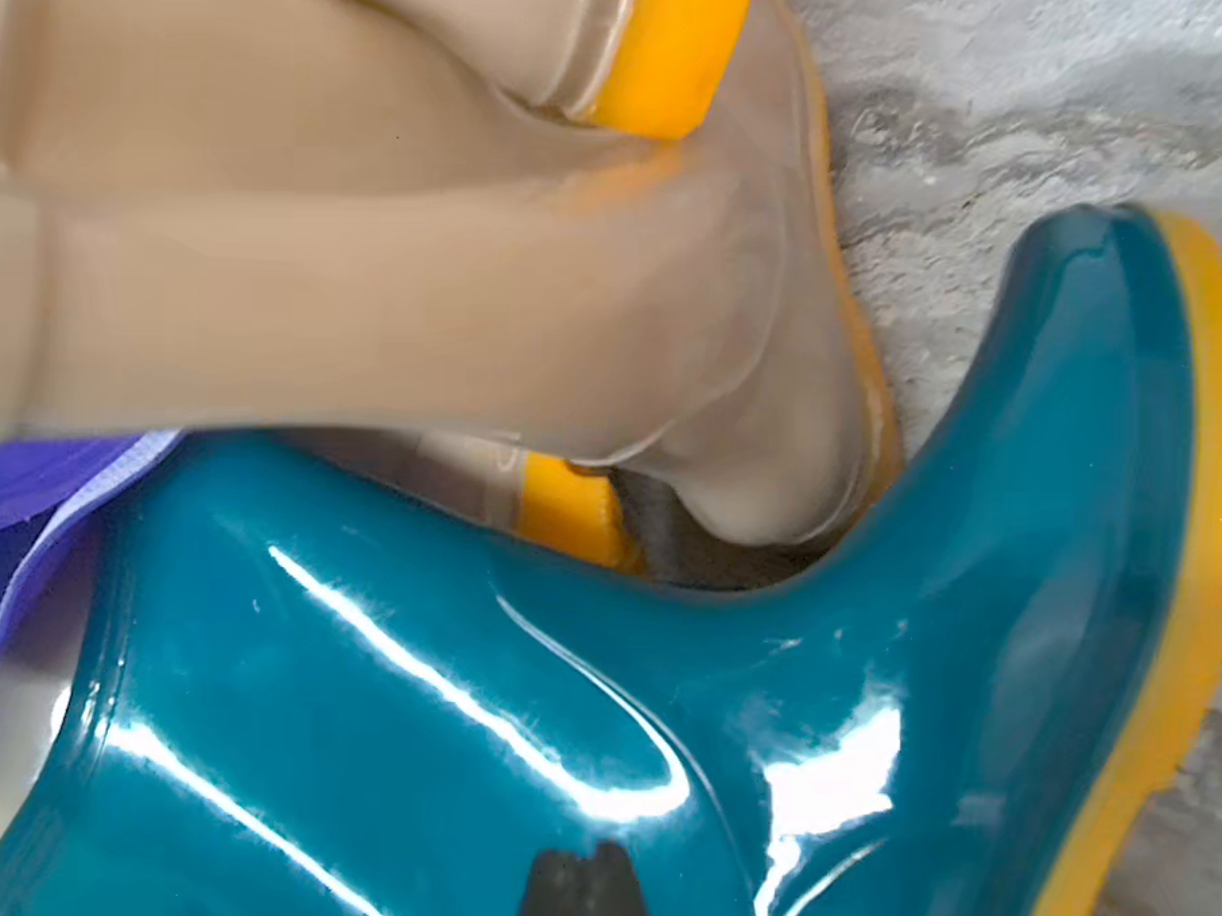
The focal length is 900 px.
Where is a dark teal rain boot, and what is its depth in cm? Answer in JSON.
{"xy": [868, 756], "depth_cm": 17.8}
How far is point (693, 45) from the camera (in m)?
0.18
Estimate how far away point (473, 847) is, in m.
0.20
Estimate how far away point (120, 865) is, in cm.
22.7
